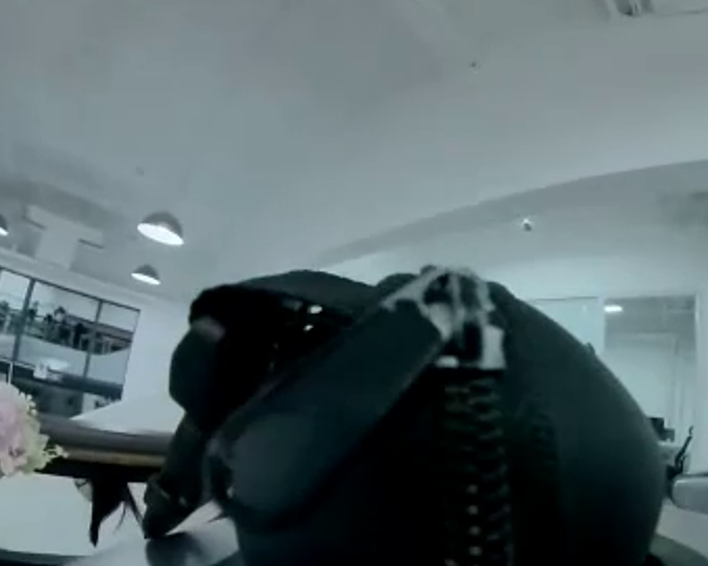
Which is more close to camera, the spot at pixel (638, 184) or the spot at pixel (690, 157)?
the spot at pixel (690, 157)

Which is more close to camera, the spot at pixel (402, 82) or the spot at pixel (521, 51)?
the spot at pixel (521, 51)

Q: distance between the spot at pixel (402, 82) and the spot at pixel (673, 209)? Give it in metres.
2.77m

